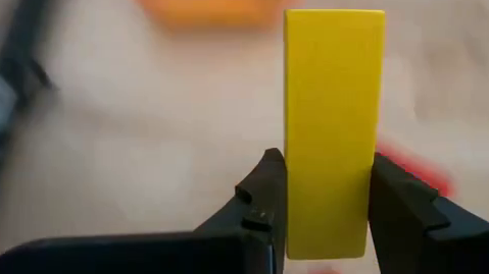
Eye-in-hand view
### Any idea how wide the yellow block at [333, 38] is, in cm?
2.5

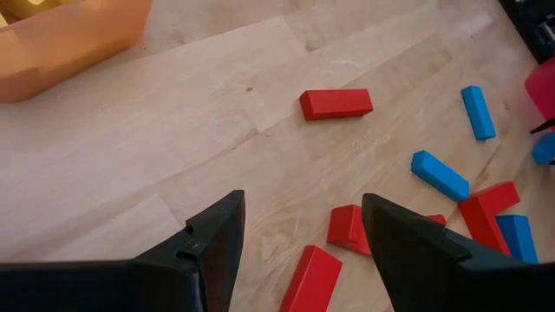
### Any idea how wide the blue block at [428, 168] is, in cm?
2.8

